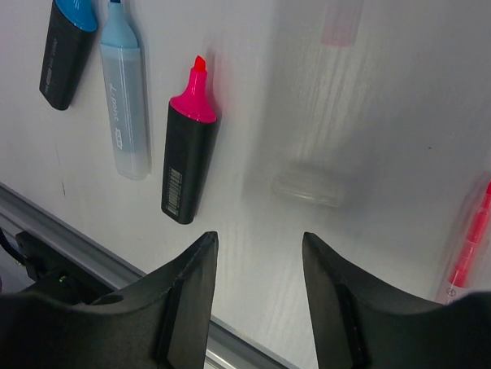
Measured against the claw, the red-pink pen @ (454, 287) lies right.
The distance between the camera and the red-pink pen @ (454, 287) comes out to five inches.
